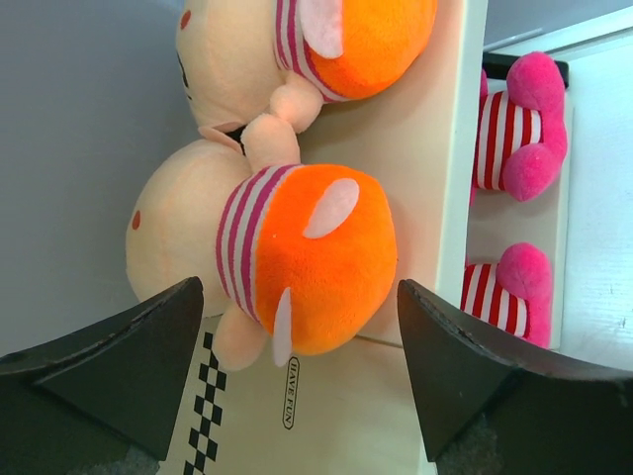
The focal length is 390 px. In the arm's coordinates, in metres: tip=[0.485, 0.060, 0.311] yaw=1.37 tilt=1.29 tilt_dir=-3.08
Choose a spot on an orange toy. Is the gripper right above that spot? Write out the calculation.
Orange toy: pixel (307, 256)
Going straight down, the gripper lands at: (301, 286)
Gap right in the image ≈ 0.005 m
Gap up in the image ≈ 0.010 m
Image right, in the arm's axes = (cos(yaw), sin(yaw)) = (cos(1.37), sin(1.37)) = (0.199, 0.980)
Image up, in the arm's axes = (-sin(yaw), cos(yaw)) = (-0.980, 0.199)
Move = gap right * image right + gap up * image up = 0.005 * (0.199, 0.980) + 0.010 * (-0.980, 0.199) = (-0.009, 0.007) m
Target = tip + move = (0.485, 0.060) + (-0.009, 0.007) = (0.476, 0.067) m
Distance to move = sqrt((-0.009)^2 + 0.007^2) = 0.011 m
Lined up (within 0.02 m)? 0.011 < 0.02, so yes
